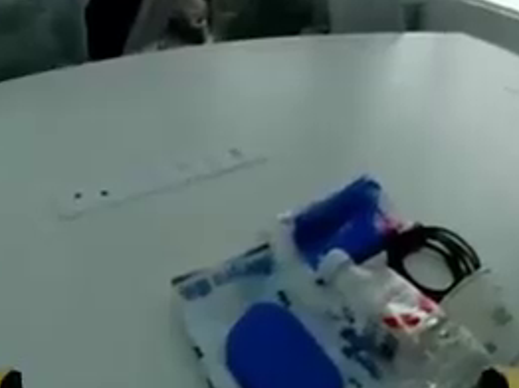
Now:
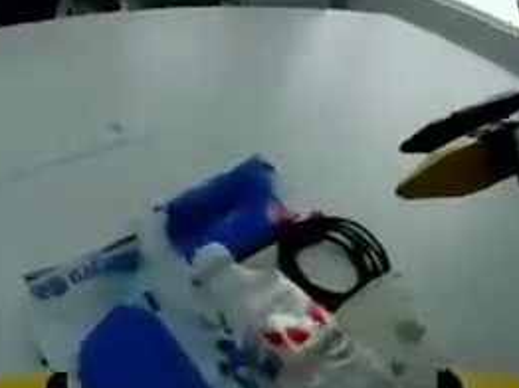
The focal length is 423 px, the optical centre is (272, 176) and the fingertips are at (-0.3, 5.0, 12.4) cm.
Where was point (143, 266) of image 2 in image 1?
[275, 269]
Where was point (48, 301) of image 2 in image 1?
[195, 301]
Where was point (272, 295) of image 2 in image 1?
[388, 290]
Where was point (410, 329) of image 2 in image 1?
[500, 314]
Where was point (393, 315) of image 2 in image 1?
[485, 304]
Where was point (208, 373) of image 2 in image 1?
[335, 355]
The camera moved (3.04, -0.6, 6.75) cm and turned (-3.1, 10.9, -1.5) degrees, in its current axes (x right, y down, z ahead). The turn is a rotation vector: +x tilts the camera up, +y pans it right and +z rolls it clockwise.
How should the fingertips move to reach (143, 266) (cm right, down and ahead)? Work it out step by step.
Same point in image 1: (275, 269)
Lens distortion: too large to triangulate
Depth by eye ≈ 32.1 cm
Right of the camera ≈ -10.3 cm
Down from the camera ≈ 7.2 cm
Offset = (right, down, depth) − fingertips = (-10.3, 7.2, 32.1) − (-0.3, 5.0, 12.4) = (-10.0, 2.2, 19.7) cm
Would the fingertips close on that exact spot? no
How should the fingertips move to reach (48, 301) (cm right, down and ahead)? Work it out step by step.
Same point in image 1: (195, 301)
Lens distortion: too large to triangulate
Depth by eye ≈ 27.2 cm
Right of the camera ≈ -16.6 cm
Down from the camera ≈ 9.3 cm
Offset = (right, down, depth) − fingertips = (-16.6, 9.3, 27.2) − (-0.3, 5.0, 12.4) = (-16.3, 4.3, 14.8) cm
Would the fingertips close on that exact spot? no
